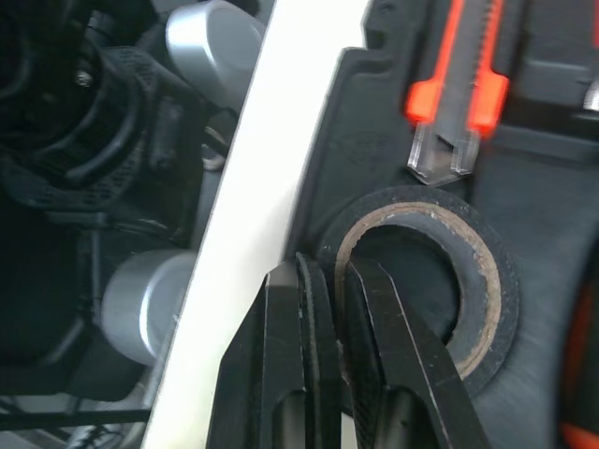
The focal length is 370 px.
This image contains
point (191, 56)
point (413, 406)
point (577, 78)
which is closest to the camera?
point (413, 406)

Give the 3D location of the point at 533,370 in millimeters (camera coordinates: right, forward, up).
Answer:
(60, 93, -36)

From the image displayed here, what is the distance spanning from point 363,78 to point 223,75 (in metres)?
0.218

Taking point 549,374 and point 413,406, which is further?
point 549,374

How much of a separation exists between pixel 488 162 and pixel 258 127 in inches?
3.51

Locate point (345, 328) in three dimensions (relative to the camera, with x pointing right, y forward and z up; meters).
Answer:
(0.011, 0.083, -0.023)

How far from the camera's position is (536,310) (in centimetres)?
9.6

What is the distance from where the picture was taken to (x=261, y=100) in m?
0.159

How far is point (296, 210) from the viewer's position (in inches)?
4.58

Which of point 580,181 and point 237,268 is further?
point 237,268

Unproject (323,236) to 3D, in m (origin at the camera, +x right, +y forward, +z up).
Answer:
(0.007, 0.107, -0.003)

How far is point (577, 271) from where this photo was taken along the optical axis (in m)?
0.098

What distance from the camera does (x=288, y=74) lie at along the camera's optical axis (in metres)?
0.159

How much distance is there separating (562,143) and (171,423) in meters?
0.161

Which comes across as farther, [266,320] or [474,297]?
[474,297]

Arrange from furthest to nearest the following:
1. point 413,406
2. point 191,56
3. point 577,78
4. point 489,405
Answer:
point 191,56
point 577,78
point 489,405
point 413,406

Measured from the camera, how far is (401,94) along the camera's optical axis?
125mm

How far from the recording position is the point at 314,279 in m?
0.081

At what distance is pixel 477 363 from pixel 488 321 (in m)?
0.011

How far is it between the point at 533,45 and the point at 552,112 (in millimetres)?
22

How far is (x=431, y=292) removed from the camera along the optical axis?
101mm

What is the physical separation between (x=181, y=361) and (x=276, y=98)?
0.365 feet

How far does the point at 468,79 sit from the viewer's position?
0.122m
